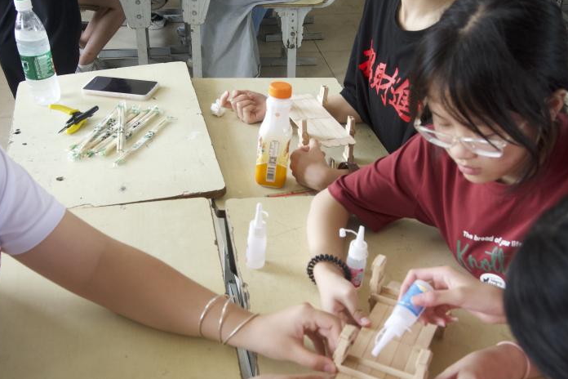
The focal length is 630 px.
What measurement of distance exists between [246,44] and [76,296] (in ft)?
8.86

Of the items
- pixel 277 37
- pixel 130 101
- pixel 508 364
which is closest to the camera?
pixel 508 364

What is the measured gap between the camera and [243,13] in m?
3.53

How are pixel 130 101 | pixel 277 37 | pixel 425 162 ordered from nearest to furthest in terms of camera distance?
pixel 425 162 → pixel 130 101 → pixel 277 37

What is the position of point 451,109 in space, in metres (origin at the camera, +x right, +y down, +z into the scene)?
(0.28, -0.13, 1.06)

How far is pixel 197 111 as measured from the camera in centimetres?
176

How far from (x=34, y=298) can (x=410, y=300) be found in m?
0.67

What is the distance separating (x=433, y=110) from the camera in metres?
1.11

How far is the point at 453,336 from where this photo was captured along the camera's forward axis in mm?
1089

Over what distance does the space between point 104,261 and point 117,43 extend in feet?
11.6

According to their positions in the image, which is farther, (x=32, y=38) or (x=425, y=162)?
(x=32, y=38)

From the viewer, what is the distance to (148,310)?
1.06 meters

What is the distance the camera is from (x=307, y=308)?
105cm

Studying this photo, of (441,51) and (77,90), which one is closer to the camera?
(441,51)

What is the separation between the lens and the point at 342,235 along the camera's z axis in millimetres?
1286

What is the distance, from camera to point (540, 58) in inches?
41.0

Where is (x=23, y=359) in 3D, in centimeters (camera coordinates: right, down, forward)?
(-42, 28, 100)

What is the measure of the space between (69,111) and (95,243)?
27.7 inches

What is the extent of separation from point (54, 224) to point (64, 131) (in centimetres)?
60

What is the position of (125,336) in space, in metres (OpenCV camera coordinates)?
(-0.27, 0.25, 1.07)

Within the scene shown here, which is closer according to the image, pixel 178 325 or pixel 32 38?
pixel 178 325

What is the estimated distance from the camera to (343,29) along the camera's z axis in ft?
15.4

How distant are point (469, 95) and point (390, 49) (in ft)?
2.51
